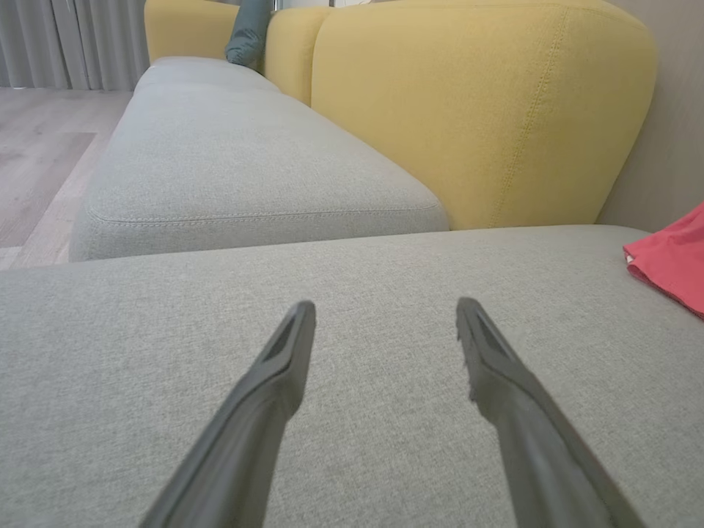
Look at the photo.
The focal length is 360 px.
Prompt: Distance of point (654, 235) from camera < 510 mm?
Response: yes

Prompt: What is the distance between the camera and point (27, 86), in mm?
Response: It's roughly 2838 mm from the lens.

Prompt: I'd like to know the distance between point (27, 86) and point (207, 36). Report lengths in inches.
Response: ~66.1 in

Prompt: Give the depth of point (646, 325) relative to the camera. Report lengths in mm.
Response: The depth is 272 mm.

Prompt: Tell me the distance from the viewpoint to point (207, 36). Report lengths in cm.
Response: 228.1 cm.

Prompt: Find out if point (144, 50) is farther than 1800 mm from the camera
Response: yes

